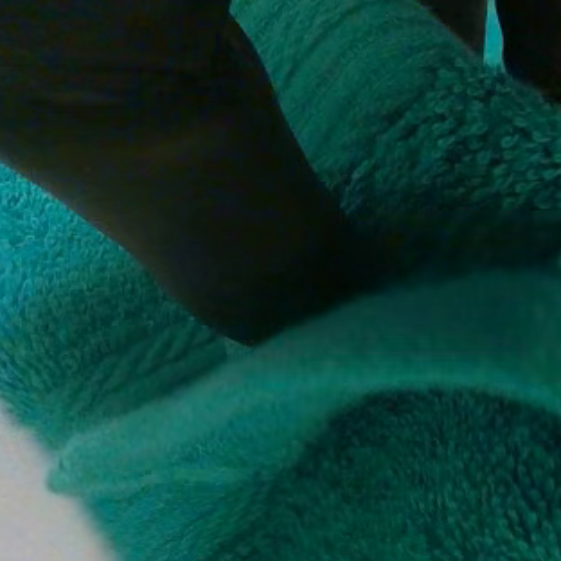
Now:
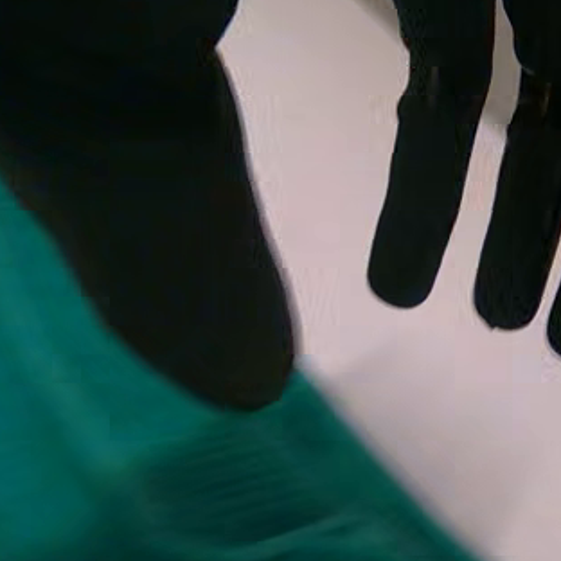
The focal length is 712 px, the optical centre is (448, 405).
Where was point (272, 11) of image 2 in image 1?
out of view
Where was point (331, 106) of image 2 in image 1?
out of view
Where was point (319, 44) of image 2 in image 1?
out of view
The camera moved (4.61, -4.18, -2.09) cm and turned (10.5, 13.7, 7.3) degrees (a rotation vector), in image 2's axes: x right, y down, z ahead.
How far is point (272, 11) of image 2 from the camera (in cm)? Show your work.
Match in image 1: out of view, so can't triangulate
Estimated depth: about 52.0 cm
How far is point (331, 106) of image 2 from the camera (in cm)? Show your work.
Match in image 1: out of view, so can't triangulate
Estimated depth: about 47.7 cm
